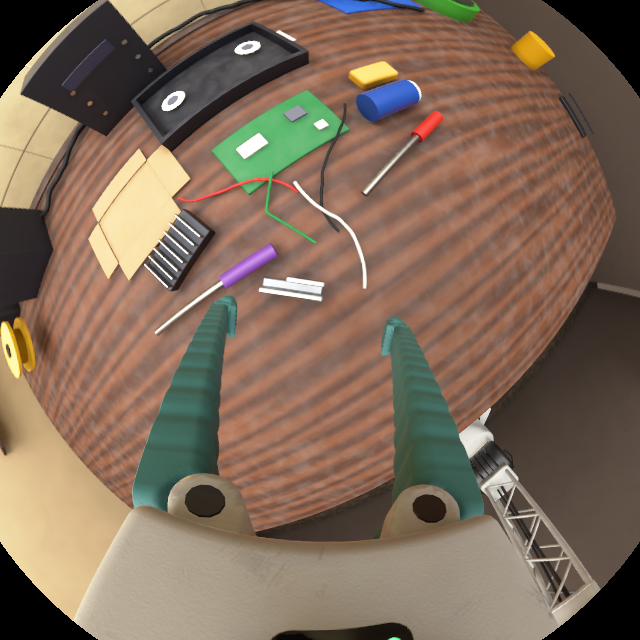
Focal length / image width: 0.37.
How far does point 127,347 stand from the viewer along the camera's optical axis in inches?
15.60

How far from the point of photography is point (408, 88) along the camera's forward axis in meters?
0.25

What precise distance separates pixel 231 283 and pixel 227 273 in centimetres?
1.8

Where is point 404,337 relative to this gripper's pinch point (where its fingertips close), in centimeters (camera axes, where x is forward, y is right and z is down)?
(-7.5, 9.8, 1.4)

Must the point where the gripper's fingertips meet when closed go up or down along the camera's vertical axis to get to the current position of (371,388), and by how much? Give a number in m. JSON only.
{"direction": "down", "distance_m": 0.128}

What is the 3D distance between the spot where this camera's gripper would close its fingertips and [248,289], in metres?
0.15

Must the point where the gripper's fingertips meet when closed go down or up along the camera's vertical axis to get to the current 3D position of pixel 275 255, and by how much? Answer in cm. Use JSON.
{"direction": "up", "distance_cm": 10.5}

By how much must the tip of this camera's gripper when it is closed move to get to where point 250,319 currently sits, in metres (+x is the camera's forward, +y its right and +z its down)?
(0.092, -0.108, -0.005)

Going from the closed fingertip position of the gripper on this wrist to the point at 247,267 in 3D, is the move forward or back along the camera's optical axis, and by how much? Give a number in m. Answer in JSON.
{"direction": "forward", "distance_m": 0.048}

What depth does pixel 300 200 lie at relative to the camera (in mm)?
354

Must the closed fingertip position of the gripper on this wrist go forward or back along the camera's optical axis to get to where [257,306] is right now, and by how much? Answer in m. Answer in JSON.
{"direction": "forward", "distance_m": 0.088}

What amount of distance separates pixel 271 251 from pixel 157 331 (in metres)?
0.27

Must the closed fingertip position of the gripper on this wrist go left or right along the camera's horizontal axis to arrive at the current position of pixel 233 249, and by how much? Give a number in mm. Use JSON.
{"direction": "left", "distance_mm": 134}

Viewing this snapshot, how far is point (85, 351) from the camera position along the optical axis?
0.39 m

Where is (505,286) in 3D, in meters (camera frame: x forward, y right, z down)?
(0.401, 0.408, -0.074)

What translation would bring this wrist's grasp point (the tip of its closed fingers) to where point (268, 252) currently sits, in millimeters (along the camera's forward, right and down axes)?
(44, -67, -109)

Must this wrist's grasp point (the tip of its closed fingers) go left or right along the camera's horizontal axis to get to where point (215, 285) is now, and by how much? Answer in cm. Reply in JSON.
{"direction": "left", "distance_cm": 16.1}

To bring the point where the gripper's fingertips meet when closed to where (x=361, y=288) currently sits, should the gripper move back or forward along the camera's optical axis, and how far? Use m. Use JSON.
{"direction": "forward", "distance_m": 0.088}

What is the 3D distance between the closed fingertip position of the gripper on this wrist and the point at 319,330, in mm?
103
